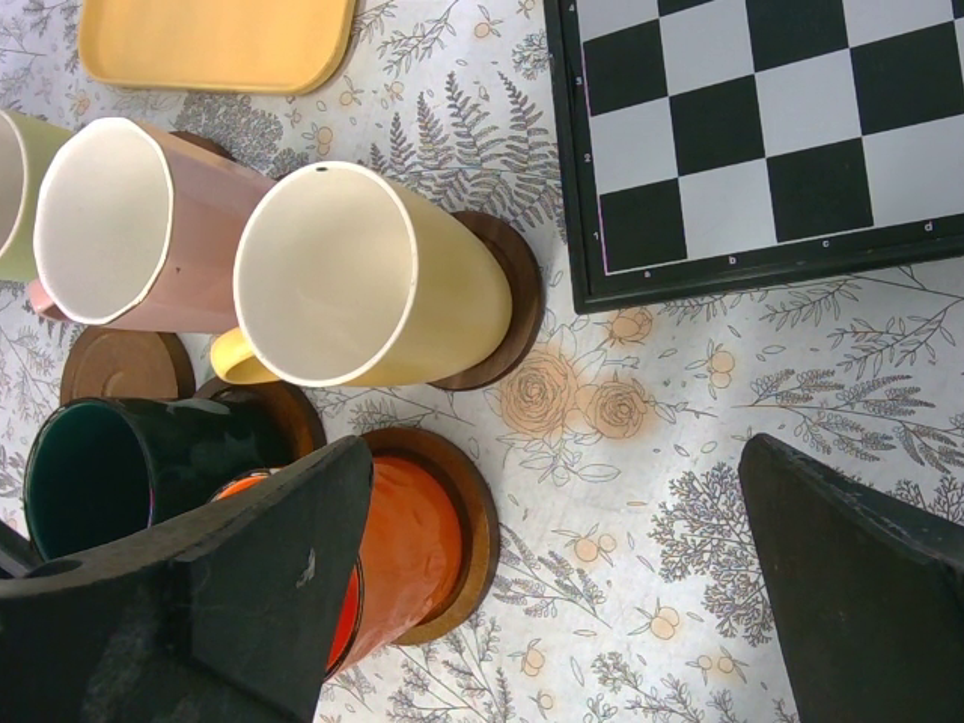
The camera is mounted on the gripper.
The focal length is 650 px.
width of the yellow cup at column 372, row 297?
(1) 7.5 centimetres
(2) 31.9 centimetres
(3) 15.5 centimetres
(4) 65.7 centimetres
(1)
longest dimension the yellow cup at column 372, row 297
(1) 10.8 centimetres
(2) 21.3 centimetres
(1)
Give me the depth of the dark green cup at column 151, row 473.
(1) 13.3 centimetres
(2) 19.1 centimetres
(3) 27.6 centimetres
(3)
